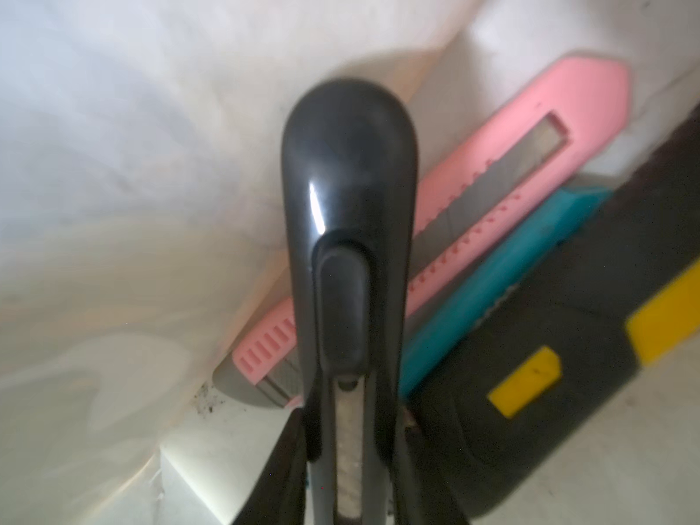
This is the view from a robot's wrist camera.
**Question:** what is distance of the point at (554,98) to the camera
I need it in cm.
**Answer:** 8

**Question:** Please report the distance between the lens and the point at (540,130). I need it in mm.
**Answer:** 83

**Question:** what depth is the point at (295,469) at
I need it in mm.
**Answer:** 70

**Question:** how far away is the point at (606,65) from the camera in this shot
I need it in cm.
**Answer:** 7

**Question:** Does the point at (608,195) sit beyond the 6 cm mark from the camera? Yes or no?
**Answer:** yes

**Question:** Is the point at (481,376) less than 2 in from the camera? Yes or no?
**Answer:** no

